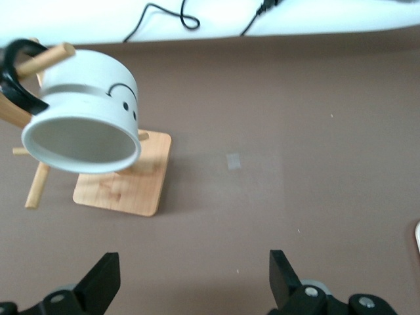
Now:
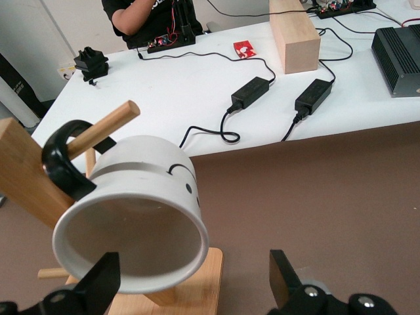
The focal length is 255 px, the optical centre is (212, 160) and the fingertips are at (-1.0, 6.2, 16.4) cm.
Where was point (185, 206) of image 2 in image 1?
[121, 125]
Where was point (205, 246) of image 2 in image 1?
[138, 148]
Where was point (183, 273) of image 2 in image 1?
[125, 162]
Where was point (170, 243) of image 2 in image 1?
[117, 141]
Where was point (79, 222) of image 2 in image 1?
[40, 130]
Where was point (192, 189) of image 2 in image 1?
[129, 106]
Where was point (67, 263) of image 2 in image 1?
[37, 155]
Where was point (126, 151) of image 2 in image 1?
[71, 71]
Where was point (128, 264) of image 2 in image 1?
[86, 154]
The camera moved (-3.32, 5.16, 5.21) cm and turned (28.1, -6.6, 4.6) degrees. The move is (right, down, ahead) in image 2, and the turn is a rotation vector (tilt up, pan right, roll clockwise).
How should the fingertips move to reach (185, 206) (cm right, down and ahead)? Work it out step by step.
Match in image 1: (121, 125)
Lens distortion: small
Without the rotation = (121, 125) rotated by (-28.1, 6.6, -4.6) degrees = (152, 260)
Parallax in y = 260 - 206 = 54 px
Pixels from centre = 260 - 160 = 100 px
Depth = (focal length * move down - pixels from centre * move ahead) / parallax = (255 * 5.16 - 100 * 5.21) / 54 = (1315.8 - 521) / 54 = 794.8 / 54 = 14.7 cm
Right of the camera = (x - centre x) * depth / focal length = (185 - 212) * 14.7 / 255 = -1.6 cm
Down from the camera = (y - centre y) * depth / focal length = (206 - 160) * 14.7 / 255 = 2.7 cm
Offset = (right, down, depth) - fingertips = (-1.6, 2.7, 14.7) - (-1.0, 6.2, 16.4) = (-0.6, -3.5, -1.7) cm
Between the fingers? no
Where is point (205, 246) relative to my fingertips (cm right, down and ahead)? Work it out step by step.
Match in image 1: (138, 148)
Lens distortion: small
Without the rotation = (138, 148) rotated by (-28.1, 6.6, -4.6) degrees = (168, 285)
Parallax in y = 285 - 246 = 39 px
Pixels from centre = 285 - 160 = 125 px
Depth = (focal length * move down - pixels from centre * move ahead) / parallax = (255 * 5.16 - 125 * 5.21) / 39 = (1315.8 - 651.25) / 39 = 664.55 / 39 = 17.0 cm
Right of the camera = (x - centre x) * depth / focal length = (205 - 212) * 17.0 / 255 = -0.5 cm
Down from the camera = (y - centre y) * depth / focal length = (246 - 160) * 17.0 / 255 = 5.7 cm
Offset = (right, down, depth) - fingertips = (-0.5, 5.7, 17.0) - (-1.0, 6.2, 16.4) = (0.5, -0.5, 0.6) cm
Between the fingers? maybe
